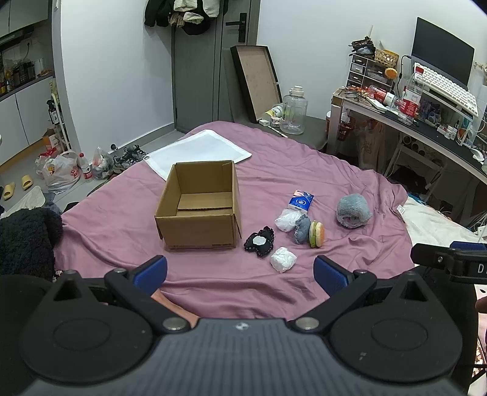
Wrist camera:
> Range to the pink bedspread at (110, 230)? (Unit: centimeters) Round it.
~50 cm
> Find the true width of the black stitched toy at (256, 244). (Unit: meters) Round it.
~0.06 m
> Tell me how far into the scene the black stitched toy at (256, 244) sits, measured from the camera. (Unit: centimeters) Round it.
~46 cm
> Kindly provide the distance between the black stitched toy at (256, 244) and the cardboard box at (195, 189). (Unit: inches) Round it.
~9 in
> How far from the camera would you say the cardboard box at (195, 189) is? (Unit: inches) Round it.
~23 in
